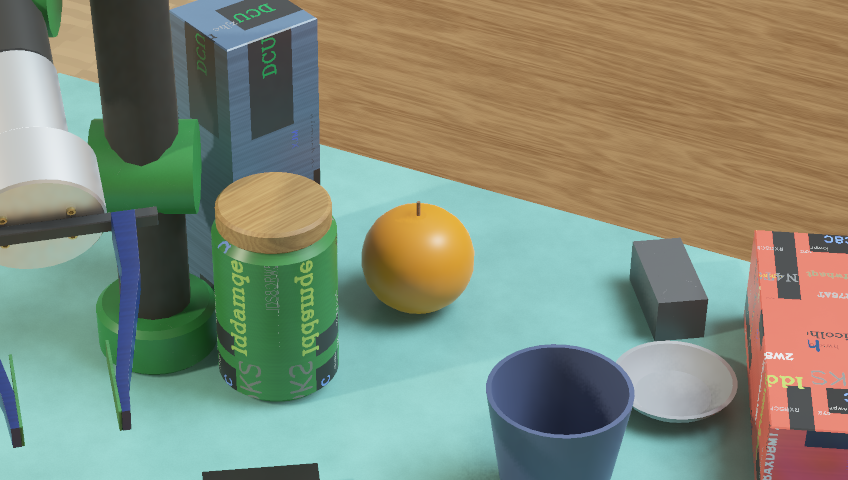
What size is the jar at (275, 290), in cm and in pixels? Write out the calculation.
Real span ≈ 14.2 cm
Opposite edges: (271, 172), (280, 401)
Span in pixels = √((280 - 271)² + (401 - 172)²) = 229 px
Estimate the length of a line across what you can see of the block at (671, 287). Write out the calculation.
Real span ≈ 4.3 cm
Opposite edges: (639, 301), (698, 277)
Span in pixels = √((698 - 639)² + (301 - 277)²) = 64 px
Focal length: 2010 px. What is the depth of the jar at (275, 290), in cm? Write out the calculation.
Depth = focal length × real span / span in pixels = 2010 × 14.2 / 229 = 124.6 cm
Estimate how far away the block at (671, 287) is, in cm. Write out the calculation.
Depth = focal length × real span / span in pixels = 2010 × 4.3 / 64 = 135.0 cm
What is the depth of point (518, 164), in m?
1.873
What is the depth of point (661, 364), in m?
1.287
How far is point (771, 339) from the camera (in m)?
1.206
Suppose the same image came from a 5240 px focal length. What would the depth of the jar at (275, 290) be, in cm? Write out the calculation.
Depth = focal length × real span / span in pixels = 5240 × 14.2 / 229 = 324.9 cm
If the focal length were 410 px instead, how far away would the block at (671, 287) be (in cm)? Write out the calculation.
Depth = focal length × real span / span in pixels = 410 × 4.3 / 64 = 27.5 cm
